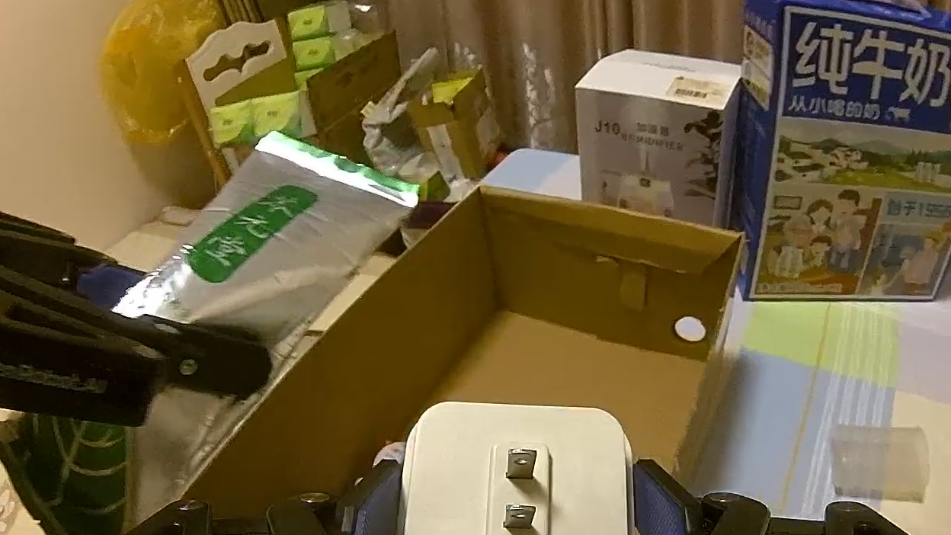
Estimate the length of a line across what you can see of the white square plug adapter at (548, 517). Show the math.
Actual span ≈ 5.1 cm
Endpoints: (399, 512), (631, 520)
Apparent span = √((631 - 399)² + (520 - 512)²) = 232 px
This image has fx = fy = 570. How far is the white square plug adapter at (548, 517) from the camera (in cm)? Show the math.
Distance from the camera = focal length × actual span / apparent span = 570 × 5.1 / 232 = 12.5 cm
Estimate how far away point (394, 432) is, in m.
0.419
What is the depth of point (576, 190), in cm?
66.9
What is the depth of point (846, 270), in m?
0.466
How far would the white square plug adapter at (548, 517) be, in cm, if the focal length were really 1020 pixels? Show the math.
Distance from the camera = focal length × actual span / apparent span = 1020 × 5.1 / 232 = 22.4 cm
